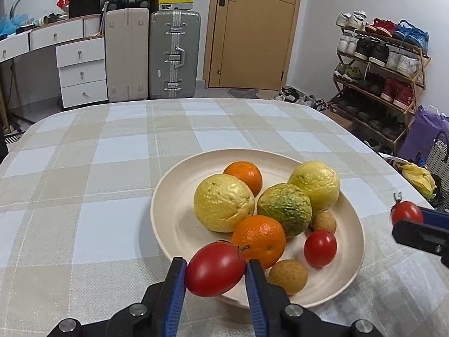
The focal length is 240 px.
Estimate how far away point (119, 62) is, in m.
1.50
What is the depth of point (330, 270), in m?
0.18
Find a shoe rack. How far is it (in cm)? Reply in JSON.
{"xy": [387, 41], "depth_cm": 107.8}
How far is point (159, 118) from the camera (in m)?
0.40
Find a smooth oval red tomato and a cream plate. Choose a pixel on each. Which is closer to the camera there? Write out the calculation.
Smooth oval red tomato: pixel (214, 270), depth ~ 11.0 cm
Cream plate: pixel (180, 233), depth ~ 19.7 cm
Depths: 11.0 < 19.7
Closer: smooth oval red tomato
